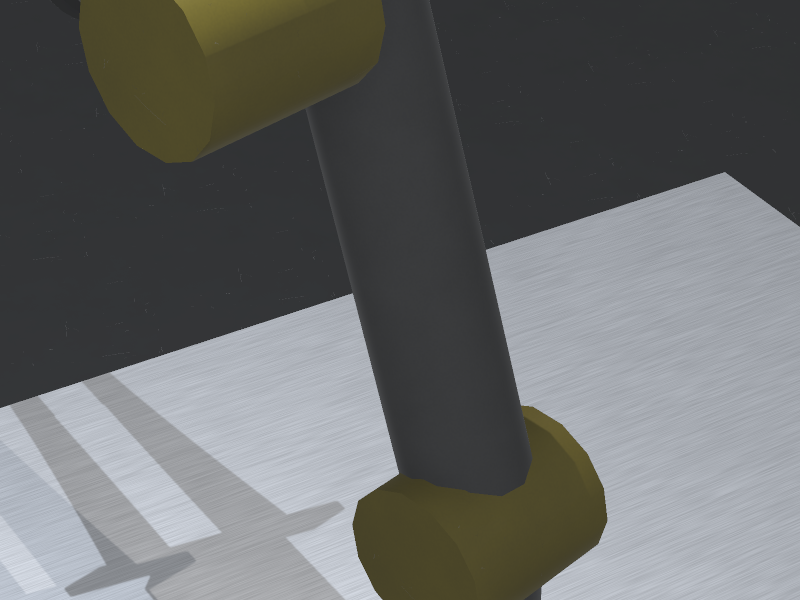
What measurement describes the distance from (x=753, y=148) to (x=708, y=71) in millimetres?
211

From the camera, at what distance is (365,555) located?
68.0 cm

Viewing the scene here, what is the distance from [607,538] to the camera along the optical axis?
2.940 ft

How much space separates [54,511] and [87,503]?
1.6 centimetres

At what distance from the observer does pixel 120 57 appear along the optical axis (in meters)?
0.558

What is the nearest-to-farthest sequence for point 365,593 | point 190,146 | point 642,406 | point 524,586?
point 190,146, point 524,586, point 365,593, point 642,406

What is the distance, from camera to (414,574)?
662mm

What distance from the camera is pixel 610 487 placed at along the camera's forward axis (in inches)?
36.46

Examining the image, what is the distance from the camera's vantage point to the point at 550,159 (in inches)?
95.31

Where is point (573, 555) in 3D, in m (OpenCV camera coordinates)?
(0.063, 0.092, 0.678)

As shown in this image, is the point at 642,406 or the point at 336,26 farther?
the point at 642,406

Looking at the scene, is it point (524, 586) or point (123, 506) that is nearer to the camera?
point (524, 586)

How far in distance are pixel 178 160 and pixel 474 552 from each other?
0.176 m

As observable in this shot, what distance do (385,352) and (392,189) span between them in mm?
61

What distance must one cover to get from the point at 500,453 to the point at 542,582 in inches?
2.19

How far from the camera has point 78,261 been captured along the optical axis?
2.225m

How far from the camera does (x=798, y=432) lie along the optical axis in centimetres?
96.2

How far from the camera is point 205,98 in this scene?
534 mm

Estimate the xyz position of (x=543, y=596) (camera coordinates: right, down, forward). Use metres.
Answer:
(0.066, 0.137, 0.864)

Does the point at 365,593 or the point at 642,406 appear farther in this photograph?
the point at 642,406

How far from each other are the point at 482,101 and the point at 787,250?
1.470 metres

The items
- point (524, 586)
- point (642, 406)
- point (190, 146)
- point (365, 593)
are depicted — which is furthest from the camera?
point (642, 406)

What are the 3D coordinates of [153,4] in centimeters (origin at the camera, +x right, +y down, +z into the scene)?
(-7.0, -8.4, 53.3)
